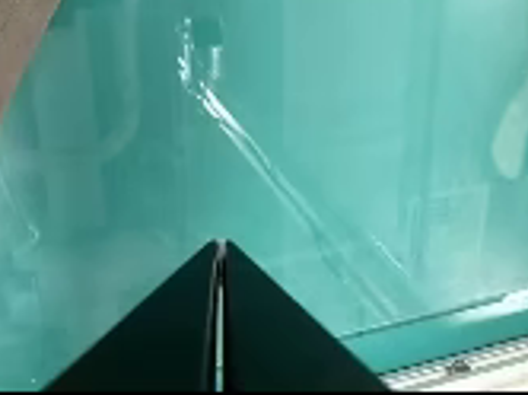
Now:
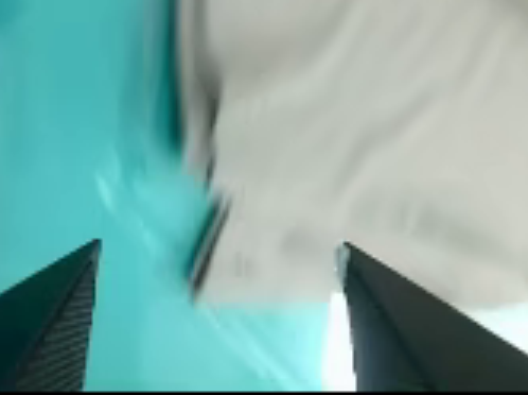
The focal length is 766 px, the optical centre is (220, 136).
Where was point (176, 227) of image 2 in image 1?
out of view
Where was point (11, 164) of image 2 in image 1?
out of view
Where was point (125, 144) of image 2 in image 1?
out of view
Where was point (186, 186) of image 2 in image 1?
out of view
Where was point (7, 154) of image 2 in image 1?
out of view
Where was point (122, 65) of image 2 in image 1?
out of view
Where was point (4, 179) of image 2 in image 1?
out of view
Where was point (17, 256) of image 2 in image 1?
out of view
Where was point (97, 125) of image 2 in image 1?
out of view
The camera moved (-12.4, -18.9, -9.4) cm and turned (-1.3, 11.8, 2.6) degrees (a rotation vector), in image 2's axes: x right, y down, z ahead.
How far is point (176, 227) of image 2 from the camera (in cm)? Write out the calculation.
Match in image 1: out of view, so can't triangulate
Depth by eye: about 31.8 cm
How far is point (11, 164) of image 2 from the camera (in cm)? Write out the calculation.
Match in image 1: out of view, so can't triangulate
Depth by eye: about 27.5 cm
